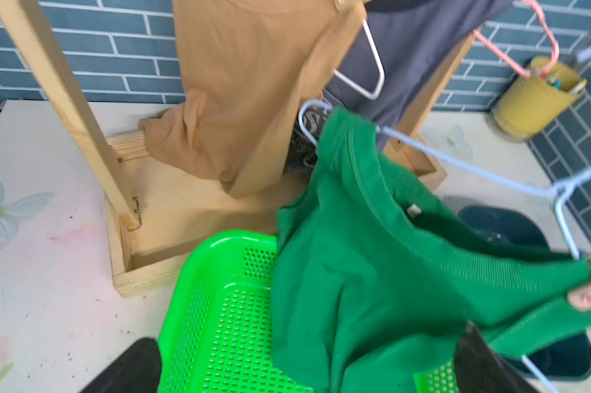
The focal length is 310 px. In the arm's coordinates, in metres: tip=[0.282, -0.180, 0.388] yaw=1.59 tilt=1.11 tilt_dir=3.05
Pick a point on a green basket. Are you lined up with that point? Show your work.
Green basket: at (222, 382)
Where the gripper would land if it went straight down: (241, 392)
Offset right in the picture ≈ -0.025 m
Offset up in the picture ≈ 0.009 m
Picture right, in the arm's axes = (cos(yaw), sin(yaw)) = (cos(1.59), sin(1.59)) = (-0.019, 1.000)
Picture up, in the arm's axes = (-sin(yaw), cos(yaw)) = (-1.000, -0.019)
Move = offset right * picture right + offset up * picture up = -0.025 * (-0.019, 1.000) + 0.009 * (-1.000, -0.019) = (-0.009, -0.025) m
New position = tip + move = (0.282, -0.180) + (-0.009, -0.025) = (0.273, -0.205) m
Distance to move = sqrt((-0.009)^2 + (-0.025)^2) = 0.027 m
Lined up (within 0.02 m)? 0.027 >= 0.02, so no
